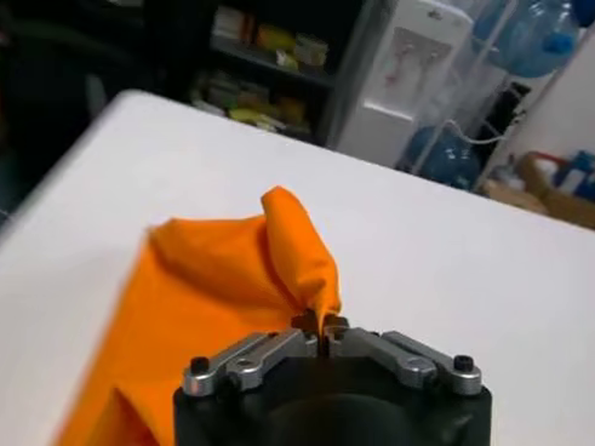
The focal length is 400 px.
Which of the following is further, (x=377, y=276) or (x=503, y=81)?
(x=503, y=81)

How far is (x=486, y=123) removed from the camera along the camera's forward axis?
1968 mm

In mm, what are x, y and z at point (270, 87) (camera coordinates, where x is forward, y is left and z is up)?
(1931, 129, 653)

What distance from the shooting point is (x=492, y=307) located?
1.599ft

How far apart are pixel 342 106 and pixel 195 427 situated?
5.798 feet

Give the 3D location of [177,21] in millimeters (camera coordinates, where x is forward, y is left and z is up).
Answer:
(1155, 349, 585)

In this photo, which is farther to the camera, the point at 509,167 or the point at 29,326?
the point at 509,167

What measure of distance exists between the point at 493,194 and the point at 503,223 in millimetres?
1316

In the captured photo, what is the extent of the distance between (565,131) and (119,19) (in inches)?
86.55

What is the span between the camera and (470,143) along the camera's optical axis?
1.889 meters

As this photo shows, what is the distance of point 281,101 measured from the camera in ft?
6.392

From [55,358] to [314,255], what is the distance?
0.213m

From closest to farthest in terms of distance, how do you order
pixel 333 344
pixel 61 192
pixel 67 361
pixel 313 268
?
pixel 333 344 → pixel 313 268 → pixel 67 361 → pixel 61 192

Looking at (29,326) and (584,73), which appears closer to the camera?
(29,326)

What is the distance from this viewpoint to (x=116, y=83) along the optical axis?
102.1 centimetres

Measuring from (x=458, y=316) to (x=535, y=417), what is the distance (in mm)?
120

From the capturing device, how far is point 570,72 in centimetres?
191.2

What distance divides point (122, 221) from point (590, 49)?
2256 mm

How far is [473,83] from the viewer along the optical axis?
1.955 meters

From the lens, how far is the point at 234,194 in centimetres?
49.2

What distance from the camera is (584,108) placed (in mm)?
2029

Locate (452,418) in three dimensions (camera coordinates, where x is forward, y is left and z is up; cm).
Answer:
(14.2, -5.6, -7.1)

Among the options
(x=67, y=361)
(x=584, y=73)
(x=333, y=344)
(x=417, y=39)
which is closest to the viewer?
(x=333, y=344)
